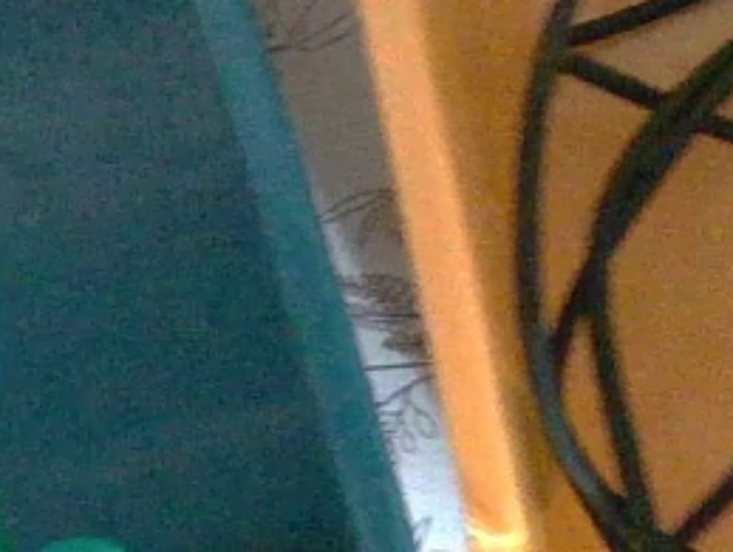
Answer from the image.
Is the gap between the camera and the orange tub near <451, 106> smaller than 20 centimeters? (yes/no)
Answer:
Yes.
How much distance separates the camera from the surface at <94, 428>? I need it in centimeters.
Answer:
19.1
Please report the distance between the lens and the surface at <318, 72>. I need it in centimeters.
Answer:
18.6
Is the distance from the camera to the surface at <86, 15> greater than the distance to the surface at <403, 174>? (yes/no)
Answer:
Yes.
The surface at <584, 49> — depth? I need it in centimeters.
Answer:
17.7
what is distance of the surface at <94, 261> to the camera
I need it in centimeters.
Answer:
19.0
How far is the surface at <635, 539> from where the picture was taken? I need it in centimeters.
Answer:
13.5
